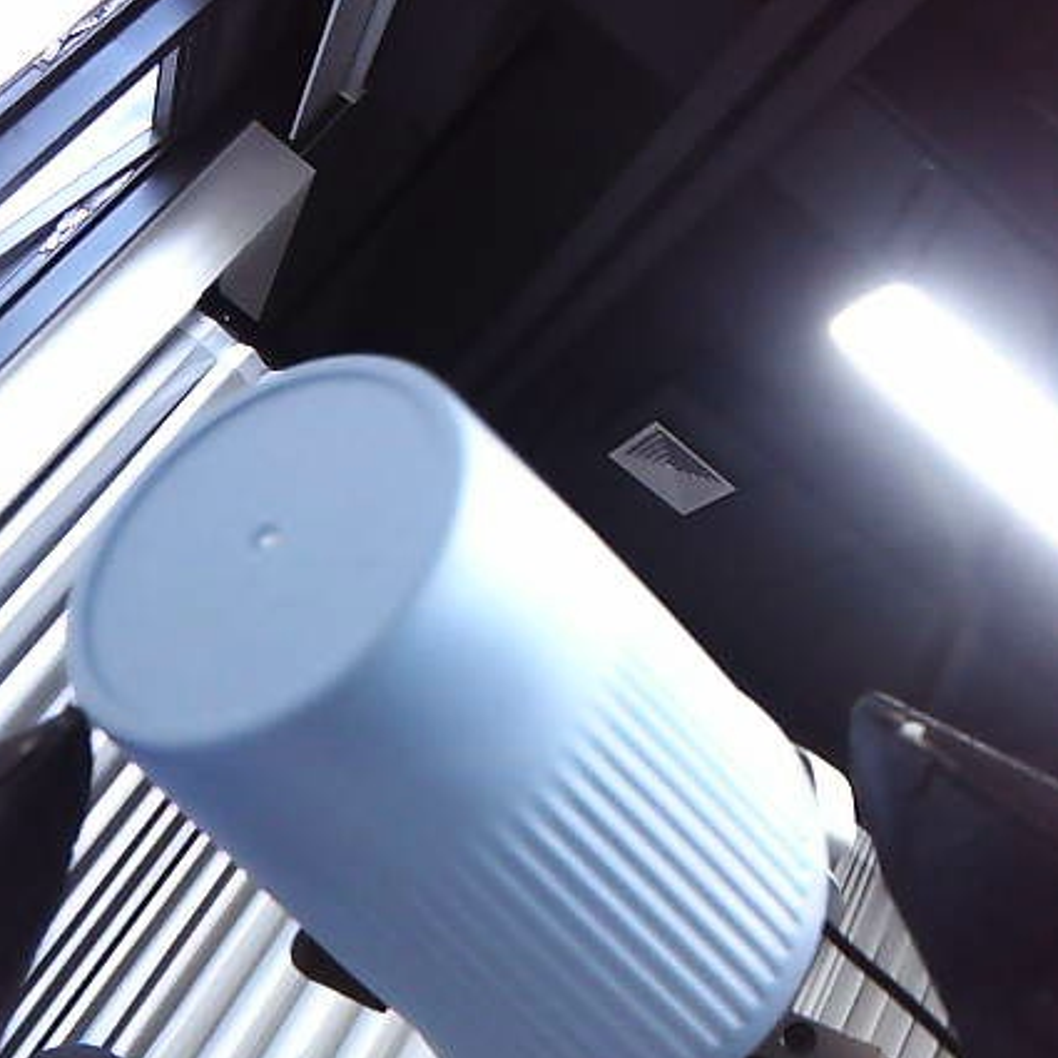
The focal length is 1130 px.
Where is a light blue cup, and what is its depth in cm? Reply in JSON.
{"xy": [352, 633], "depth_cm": 11.0}
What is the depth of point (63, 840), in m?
0.112
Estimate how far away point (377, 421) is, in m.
0.123
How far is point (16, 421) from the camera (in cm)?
297.5
